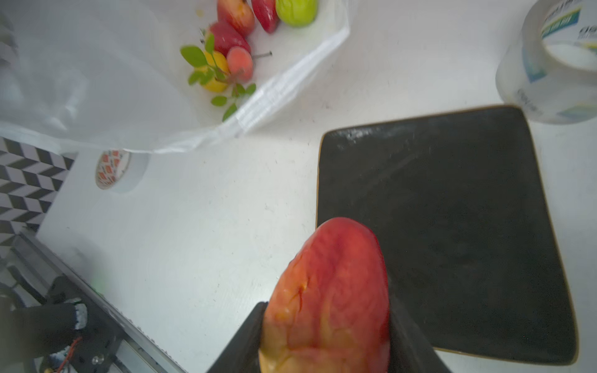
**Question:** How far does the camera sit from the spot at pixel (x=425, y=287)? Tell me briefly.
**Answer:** Close to 0.184 meters.

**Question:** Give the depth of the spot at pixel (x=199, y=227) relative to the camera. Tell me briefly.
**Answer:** 0.294 meters.

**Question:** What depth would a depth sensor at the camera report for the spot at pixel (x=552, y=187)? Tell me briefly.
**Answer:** About 0.188 meters from the camera.

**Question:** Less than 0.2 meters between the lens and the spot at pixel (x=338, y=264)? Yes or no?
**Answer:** yes

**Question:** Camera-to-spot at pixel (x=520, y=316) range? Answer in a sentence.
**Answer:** It's 0.161 meters away.

